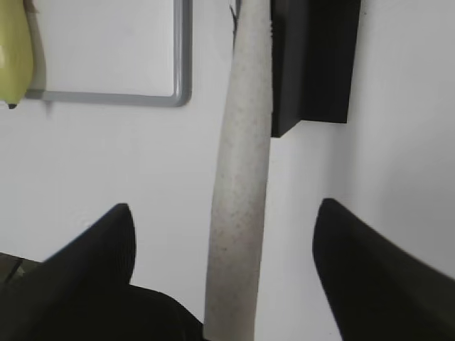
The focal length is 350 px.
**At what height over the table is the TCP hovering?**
I'd estimate 13.9 centimeters.

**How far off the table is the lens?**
It's 24.8 centimeters up.

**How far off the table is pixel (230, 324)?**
Its height is 14.8 centimeters.

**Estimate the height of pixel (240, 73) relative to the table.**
It's 13.9 centimeters up.

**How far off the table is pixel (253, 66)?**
Its height is 13.8 centimeters.

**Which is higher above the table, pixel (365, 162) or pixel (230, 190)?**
It's pixel (230, 190).

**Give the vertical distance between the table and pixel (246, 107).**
Its height is 14.0 centimeters.

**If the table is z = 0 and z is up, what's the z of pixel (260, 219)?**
Its height is 13.9 centimeters.

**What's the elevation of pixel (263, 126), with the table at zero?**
It's 13.8 centimeters up.

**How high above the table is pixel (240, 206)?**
It's 14.4 centimeters up.

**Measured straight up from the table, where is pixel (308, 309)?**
Its height is 0.0 centimeters.

